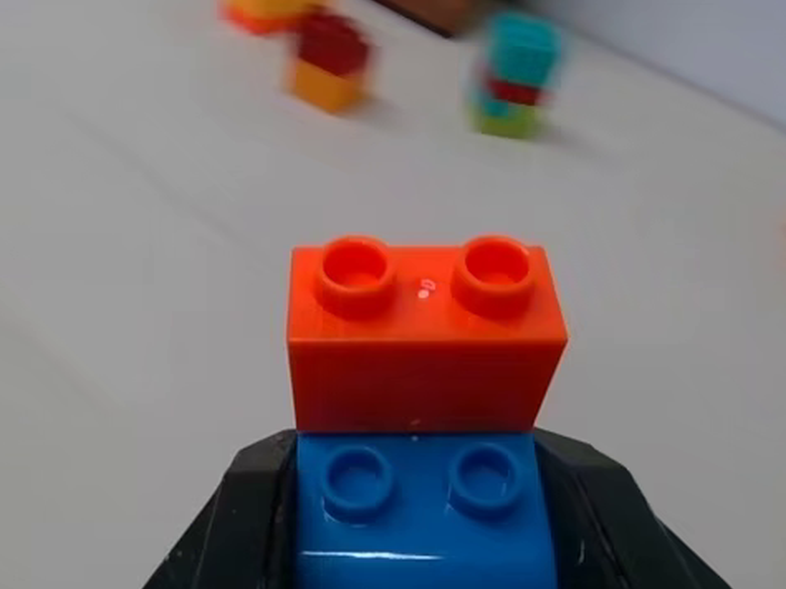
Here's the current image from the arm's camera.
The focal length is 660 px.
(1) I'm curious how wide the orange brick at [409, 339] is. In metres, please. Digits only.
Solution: 0.03
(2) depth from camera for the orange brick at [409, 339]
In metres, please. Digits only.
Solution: 0.07
